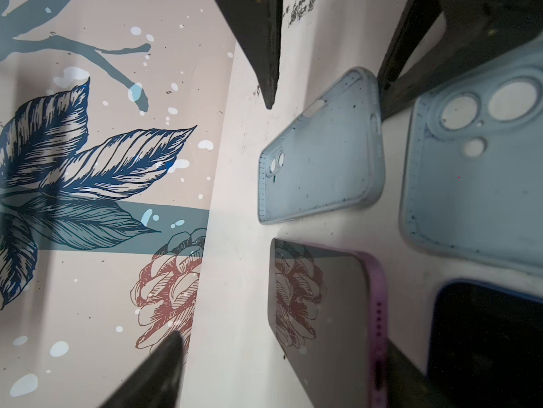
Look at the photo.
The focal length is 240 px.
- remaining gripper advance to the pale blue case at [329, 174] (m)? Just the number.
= 0.101
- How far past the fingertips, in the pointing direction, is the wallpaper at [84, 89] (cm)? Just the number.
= 33.3
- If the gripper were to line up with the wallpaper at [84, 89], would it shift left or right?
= left
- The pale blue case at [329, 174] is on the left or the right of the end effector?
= right
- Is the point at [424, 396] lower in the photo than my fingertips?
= yes
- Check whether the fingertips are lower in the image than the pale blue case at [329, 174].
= yes
